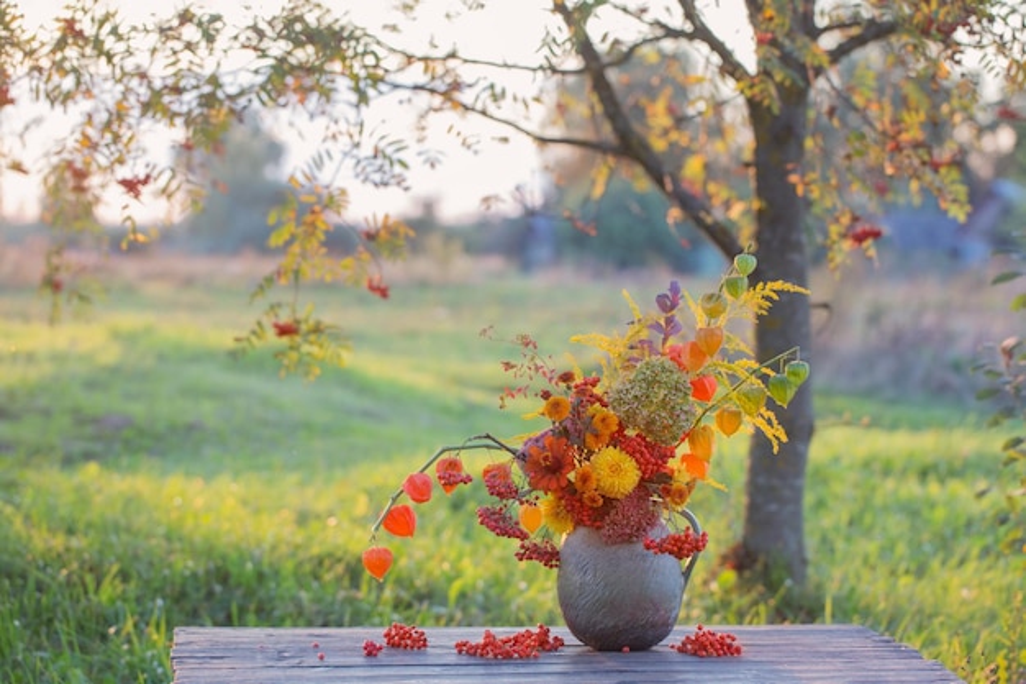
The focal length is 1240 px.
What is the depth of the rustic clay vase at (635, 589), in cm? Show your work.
Endpoints: (557, 573), (691, 573)
True size ~ 26.4 cm
Size in the image = 691 - 557 = 134 px
Distance = focal length * true size / size in the image = 1240 * 26.4 / 134 = 244.3 cm
